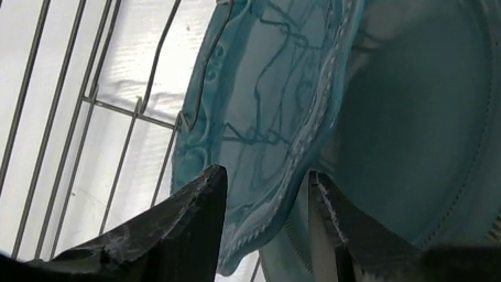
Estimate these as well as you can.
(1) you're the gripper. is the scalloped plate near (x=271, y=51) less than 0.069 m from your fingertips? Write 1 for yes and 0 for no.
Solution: 0
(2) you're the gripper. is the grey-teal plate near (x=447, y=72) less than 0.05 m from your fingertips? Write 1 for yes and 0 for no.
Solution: 0
